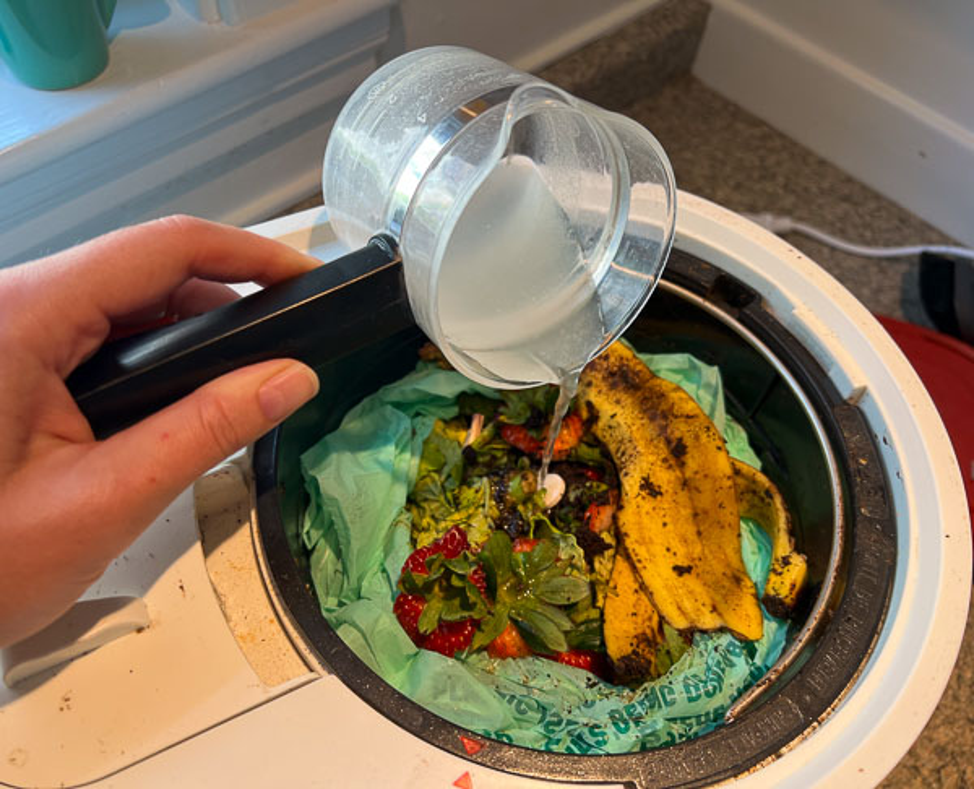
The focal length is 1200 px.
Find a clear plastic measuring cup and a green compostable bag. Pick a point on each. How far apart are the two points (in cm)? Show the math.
Clear plastic measuring cup: pixel (456, 232), depth: about 38.7 cm
Green compostable bag: pixel (487, 682), depth: about 42.1 cm
Difference in the image plane: about 15.3 cm
Depth difference = 42.1 - 38.7 = 3.4 cm
Distance = sqrt(difference in the image plane^2 + depth difference^2) = sqrt(15.3^2 + 3.4^2) = 15.7 cm
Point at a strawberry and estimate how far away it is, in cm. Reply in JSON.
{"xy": [538, 444], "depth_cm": 48.5}
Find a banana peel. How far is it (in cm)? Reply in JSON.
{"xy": [672, 495], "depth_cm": 45.8}
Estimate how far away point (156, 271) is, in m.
0.38
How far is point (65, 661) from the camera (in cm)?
36.9
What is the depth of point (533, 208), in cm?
40.8
